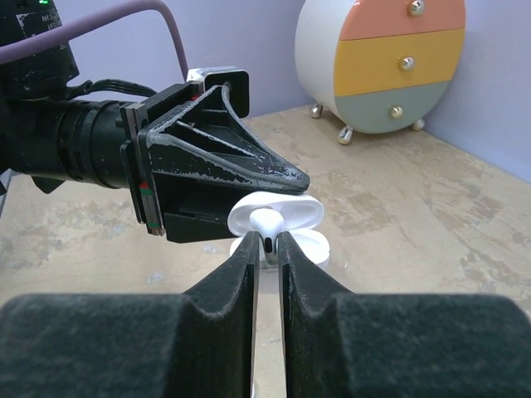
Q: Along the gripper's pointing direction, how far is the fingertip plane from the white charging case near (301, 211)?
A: roughly 1.6 centimetres
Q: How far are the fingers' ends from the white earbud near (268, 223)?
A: roughly 0.8 centimetres
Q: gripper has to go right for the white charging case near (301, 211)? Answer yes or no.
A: yes
